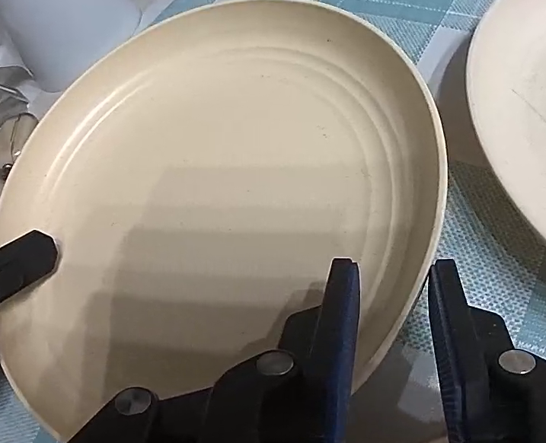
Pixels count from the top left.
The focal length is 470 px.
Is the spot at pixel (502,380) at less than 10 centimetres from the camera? yes
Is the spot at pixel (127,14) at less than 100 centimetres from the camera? yes
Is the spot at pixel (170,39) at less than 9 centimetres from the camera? no
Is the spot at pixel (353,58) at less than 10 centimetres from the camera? no
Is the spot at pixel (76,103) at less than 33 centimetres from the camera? yes
